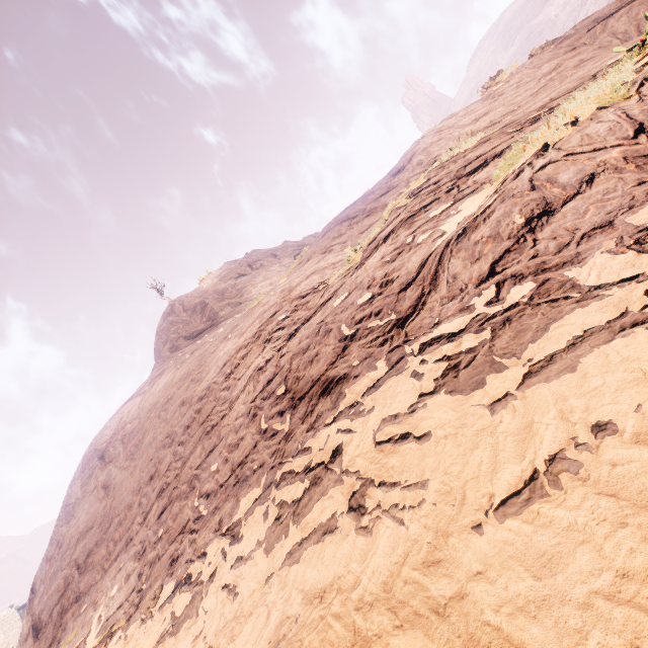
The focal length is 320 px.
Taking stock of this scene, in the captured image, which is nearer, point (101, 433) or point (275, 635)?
point (275, 635)

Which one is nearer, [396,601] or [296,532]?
[396,601]

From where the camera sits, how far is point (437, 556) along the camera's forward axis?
2047mm

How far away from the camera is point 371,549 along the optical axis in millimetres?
2521

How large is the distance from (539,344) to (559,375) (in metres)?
0.42

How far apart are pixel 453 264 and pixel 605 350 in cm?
279

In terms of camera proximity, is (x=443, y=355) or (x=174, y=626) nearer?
(x=443, y=355)

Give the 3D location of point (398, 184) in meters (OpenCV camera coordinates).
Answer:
(3.03, -5.66, 13.18)

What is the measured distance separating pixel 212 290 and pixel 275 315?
24044 millimetres

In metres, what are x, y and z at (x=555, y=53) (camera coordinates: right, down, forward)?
(9.05, -10.59, 12.67)

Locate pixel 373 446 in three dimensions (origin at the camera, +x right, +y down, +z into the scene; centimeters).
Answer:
(54, 133, 354)

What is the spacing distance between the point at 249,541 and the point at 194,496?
4.94m

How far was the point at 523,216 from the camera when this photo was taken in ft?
13.1

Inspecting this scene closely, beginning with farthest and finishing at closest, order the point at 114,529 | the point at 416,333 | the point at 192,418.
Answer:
the point at 114,529, the point at 192,418, the point at 416,333

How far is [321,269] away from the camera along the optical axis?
1221 cm

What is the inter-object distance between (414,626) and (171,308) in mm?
35763

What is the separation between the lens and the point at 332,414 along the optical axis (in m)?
5.10

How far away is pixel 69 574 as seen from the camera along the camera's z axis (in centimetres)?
1502

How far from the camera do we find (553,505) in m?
1.70

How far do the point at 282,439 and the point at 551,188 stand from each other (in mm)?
5673

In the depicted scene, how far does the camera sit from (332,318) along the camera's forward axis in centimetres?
775

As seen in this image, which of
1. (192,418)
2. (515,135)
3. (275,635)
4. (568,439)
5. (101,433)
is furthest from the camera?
(101,433)

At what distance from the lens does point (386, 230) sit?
28.7 ft
